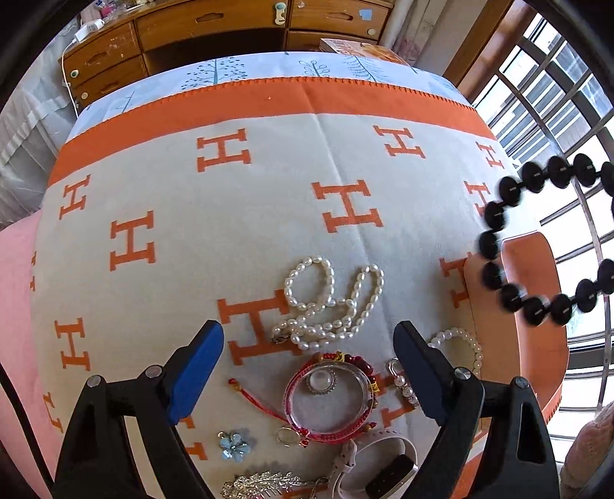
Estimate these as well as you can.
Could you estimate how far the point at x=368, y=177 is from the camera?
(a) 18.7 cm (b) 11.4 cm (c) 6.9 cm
(a)

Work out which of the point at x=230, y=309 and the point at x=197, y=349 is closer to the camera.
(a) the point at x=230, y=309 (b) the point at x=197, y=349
(b)

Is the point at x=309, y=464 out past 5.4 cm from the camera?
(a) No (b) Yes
(b)

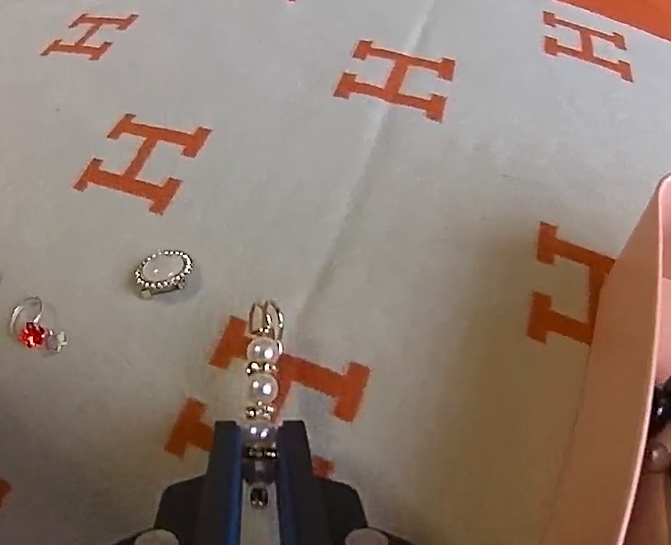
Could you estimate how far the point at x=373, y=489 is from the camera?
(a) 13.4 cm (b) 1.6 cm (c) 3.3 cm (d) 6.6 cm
(a)

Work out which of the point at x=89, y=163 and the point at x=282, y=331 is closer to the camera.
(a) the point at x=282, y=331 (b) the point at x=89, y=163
(a)

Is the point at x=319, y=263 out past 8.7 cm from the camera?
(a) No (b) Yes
(b)

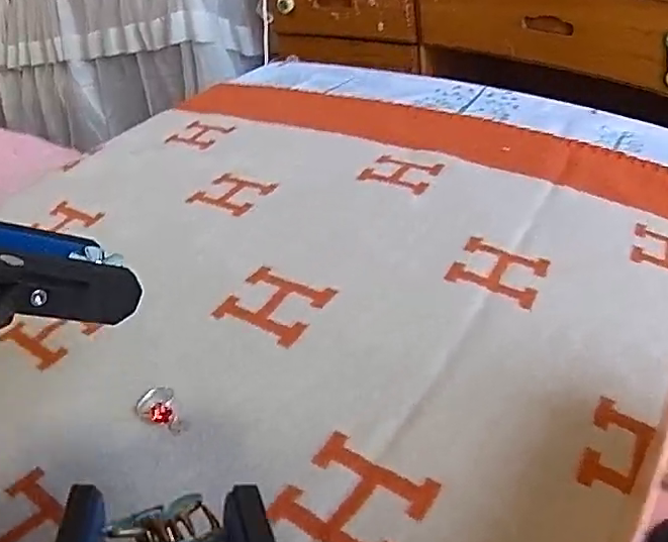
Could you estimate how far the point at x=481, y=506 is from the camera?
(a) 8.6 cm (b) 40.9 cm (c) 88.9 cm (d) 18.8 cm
(d)

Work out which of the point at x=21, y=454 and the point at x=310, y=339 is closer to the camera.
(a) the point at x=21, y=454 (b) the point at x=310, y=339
(a)

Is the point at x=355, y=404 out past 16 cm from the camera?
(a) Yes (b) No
(a)

